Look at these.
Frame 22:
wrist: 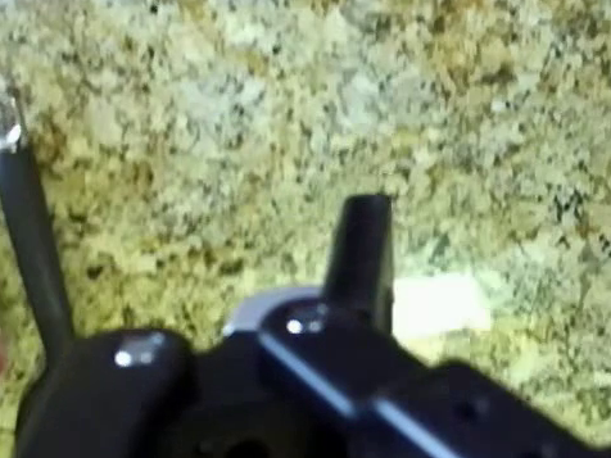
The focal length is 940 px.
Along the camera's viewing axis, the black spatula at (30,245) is 57.0 cm out.
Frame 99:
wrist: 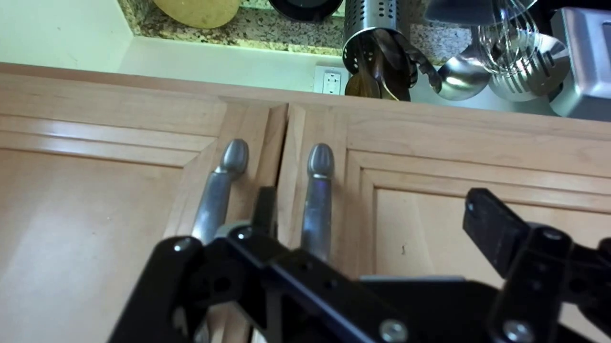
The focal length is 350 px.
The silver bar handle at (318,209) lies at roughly 17.2 cm from the camera.
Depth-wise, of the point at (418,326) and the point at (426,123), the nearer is the point at (418,326).
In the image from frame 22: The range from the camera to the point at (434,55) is 51.5 cm.
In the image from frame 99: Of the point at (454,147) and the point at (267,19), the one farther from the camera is the point at (267,19).
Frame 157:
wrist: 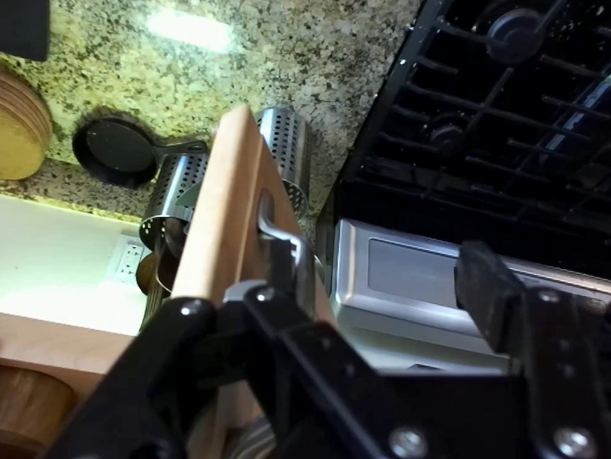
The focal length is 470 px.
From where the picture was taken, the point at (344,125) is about 83.8 cm away.
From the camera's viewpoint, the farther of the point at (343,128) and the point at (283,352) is the point at (343,128).
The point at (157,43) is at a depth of 73.1 cm.
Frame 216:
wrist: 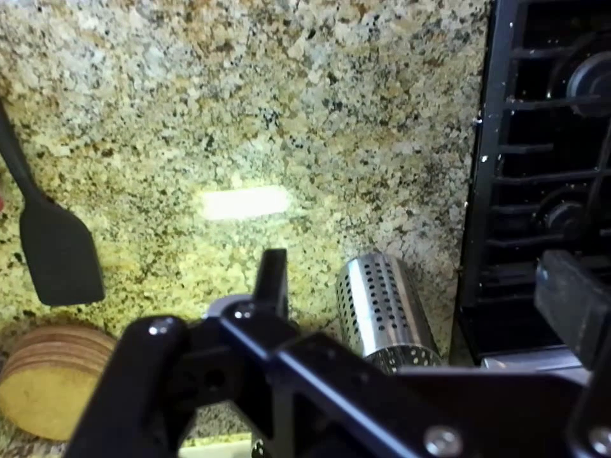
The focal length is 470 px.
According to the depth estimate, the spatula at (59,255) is 66.1 cm from the camera.
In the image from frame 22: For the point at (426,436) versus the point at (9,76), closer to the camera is the point at (426,436).
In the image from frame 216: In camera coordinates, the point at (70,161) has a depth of 59.6 cm.
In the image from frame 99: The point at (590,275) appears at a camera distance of 11.2 cm.
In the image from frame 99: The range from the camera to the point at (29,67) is 26.3 cm.
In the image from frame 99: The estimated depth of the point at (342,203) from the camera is 19.8 cm.
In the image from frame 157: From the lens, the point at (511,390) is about 9.3 cm away.
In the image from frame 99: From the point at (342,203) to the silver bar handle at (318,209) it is 3.0 cm.
